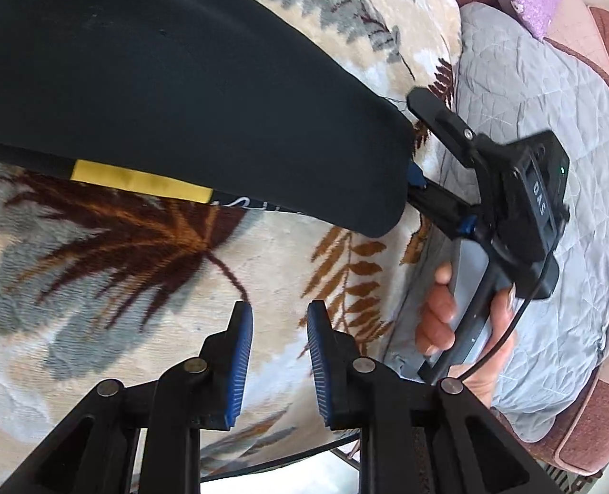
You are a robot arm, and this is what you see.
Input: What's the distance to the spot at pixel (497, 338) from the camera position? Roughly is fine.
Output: 20 centimeters
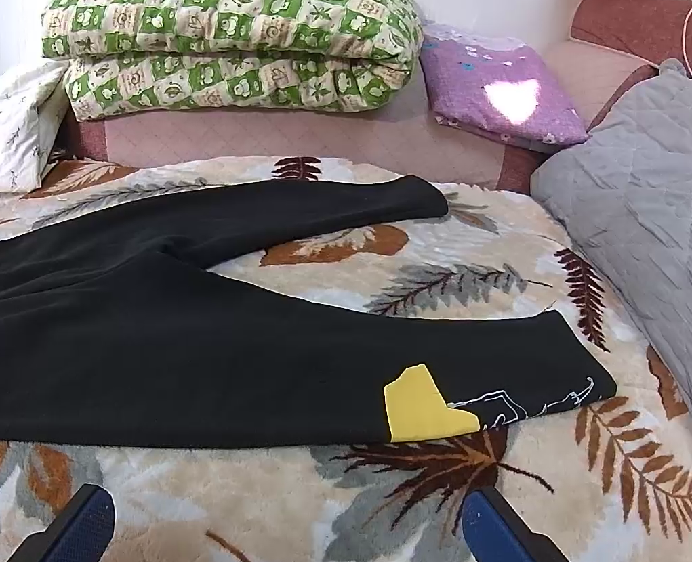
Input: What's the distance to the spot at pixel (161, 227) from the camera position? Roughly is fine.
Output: 38 centimeters
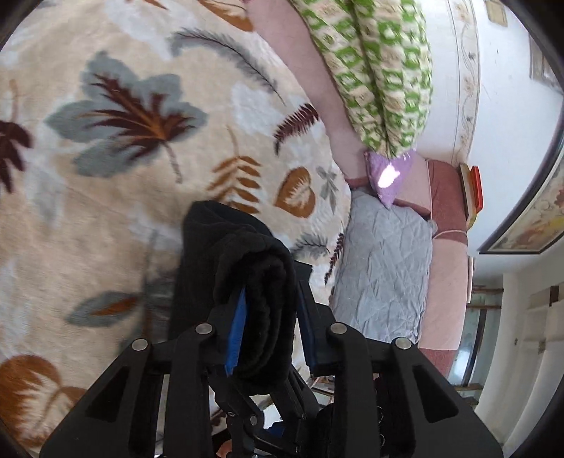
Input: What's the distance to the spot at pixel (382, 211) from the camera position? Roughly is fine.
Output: 68 centimeters
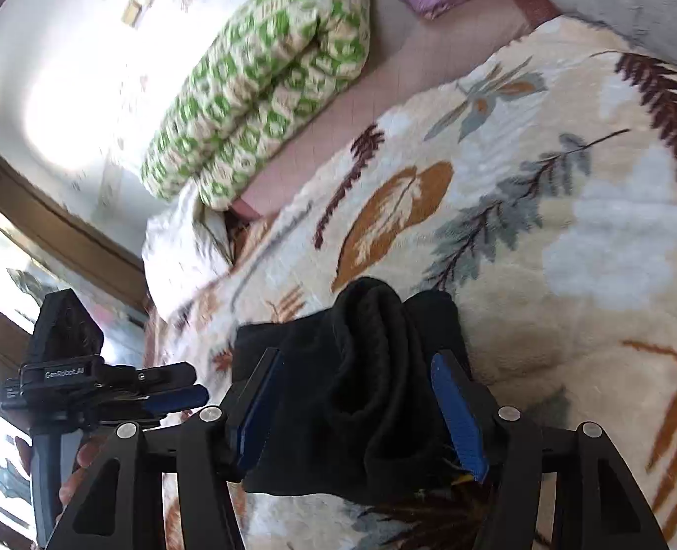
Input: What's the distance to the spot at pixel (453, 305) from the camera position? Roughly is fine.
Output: 18 centimeters
